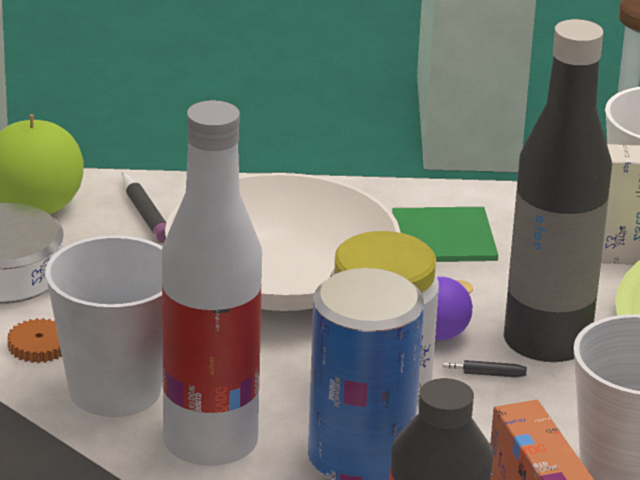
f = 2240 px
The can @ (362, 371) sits 1.32 m from the camera.
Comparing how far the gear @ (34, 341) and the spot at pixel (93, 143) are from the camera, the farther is the spot at pixel (93, 143).
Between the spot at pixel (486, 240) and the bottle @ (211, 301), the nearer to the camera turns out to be the bottle @ (211, 301).
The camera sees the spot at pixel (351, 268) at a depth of 1.40 m.
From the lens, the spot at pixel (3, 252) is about 1.52 m away.
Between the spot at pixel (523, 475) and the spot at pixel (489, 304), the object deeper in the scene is the spot at pixel (489, 304).
